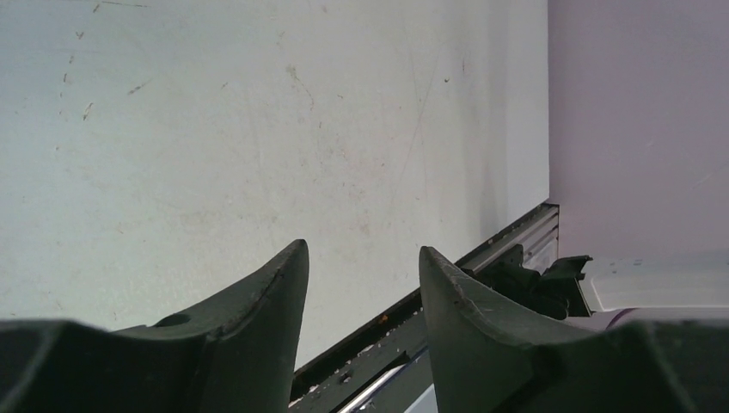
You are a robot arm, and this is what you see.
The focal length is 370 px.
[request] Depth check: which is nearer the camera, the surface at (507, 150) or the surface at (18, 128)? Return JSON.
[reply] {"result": "surface at (18, 128)"}
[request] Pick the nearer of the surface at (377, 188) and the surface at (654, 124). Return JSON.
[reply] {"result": "surface at (377, 188)"}
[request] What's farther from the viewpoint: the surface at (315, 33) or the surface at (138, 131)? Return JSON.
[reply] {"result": "surface at (315, 33)"}
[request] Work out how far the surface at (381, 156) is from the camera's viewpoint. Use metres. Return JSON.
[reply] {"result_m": 0.405}
